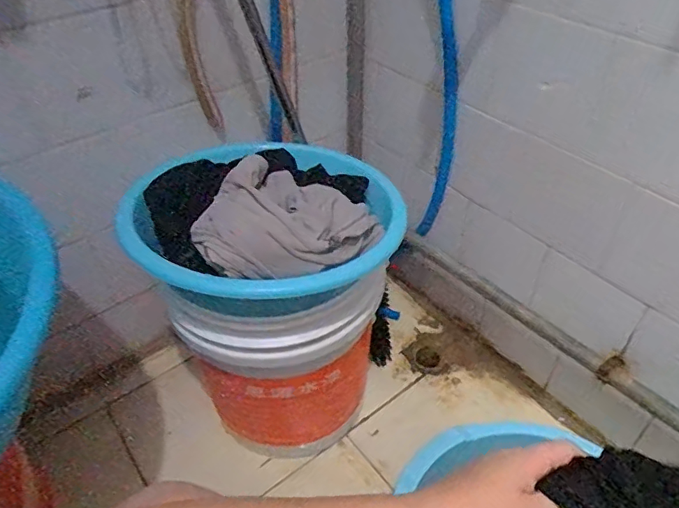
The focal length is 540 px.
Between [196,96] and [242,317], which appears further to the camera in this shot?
[196,96]

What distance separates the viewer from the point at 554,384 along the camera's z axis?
2.933 ft

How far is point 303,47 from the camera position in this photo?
859 mm

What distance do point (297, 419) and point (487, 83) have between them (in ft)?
1.926

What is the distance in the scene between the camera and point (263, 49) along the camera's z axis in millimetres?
730

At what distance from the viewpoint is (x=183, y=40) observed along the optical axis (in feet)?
2.201

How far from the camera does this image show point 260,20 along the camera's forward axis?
0.733 metres

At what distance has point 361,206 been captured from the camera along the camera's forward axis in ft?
2.097

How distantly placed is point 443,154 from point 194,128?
39.3 cm

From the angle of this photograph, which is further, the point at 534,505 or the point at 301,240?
the point at 301,240

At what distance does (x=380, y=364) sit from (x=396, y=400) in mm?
73

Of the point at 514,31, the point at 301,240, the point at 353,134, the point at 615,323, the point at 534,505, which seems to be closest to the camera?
the point at 534,505

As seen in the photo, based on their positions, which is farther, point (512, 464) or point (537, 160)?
point (537, 160)

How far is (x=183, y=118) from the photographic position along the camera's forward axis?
0.775 meters

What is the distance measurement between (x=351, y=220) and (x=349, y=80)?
42.5cm

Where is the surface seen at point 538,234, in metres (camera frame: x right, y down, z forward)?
(0.303, -0.030, 0.816)

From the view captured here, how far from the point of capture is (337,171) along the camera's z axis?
2.572 ft

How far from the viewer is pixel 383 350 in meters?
1.009

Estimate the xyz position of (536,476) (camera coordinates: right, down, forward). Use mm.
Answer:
(127, 144, 346)

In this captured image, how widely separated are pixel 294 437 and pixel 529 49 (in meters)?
0.665

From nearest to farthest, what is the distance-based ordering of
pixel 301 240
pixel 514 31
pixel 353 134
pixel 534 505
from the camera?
1. pixel 534 505
2. pixel 301 240
3. pixel 514 31
4. pixel 353 134

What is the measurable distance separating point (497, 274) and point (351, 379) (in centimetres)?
30.3

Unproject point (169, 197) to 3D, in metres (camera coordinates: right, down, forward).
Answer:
(-0.225, -0.075, 0.709)
